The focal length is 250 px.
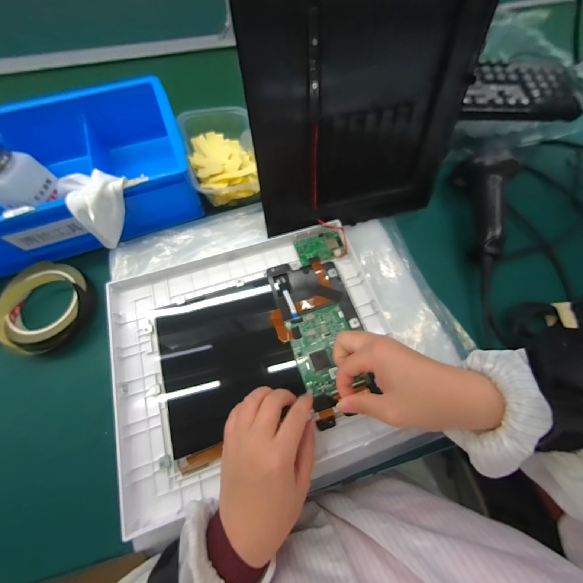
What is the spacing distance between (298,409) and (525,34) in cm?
74.1

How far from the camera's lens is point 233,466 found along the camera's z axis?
197 millimetres

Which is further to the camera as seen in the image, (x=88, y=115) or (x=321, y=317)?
(x=88, y=115)

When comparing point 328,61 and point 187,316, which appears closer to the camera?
point 328,61

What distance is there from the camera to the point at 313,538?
8.47 inches

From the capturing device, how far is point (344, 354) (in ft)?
0.747

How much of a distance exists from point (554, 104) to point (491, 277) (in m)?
0.265

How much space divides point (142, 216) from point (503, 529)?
1.564 feet

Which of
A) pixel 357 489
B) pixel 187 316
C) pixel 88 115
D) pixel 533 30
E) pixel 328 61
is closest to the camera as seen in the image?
pixel 328 61

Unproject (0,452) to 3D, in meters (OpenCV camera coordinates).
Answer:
(-0.382, 0.211, 0.323)

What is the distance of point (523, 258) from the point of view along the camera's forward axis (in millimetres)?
348

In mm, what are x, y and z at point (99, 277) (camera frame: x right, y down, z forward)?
(-261, -18, 336)

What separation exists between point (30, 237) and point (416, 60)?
46.4 centimetres

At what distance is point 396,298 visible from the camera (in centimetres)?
31.5

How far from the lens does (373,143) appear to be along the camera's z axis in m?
0.283

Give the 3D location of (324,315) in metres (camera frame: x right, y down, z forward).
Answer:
(0.039, 0.029, 0.293)

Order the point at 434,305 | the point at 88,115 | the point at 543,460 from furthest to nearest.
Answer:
the point at 88,115 > the point at 434,305 > the point at 543,460

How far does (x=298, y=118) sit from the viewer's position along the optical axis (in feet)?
0.791

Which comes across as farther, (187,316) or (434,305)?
(187,316)

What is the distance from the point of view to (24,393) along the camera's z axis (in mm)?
352

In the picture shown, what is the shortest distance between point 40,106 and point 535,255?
0.680 metres

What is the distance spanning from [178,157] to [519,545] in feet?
1.525

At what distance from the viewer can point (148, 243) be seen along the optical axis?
0.325 meters
